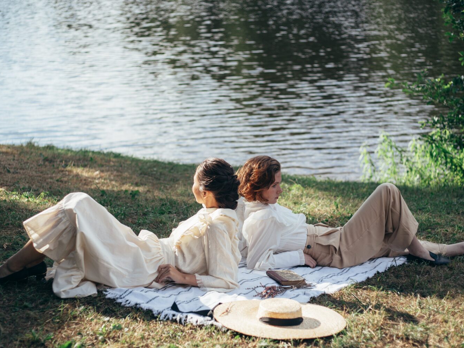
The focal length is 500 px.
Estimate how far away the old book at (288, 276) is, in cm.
432.0
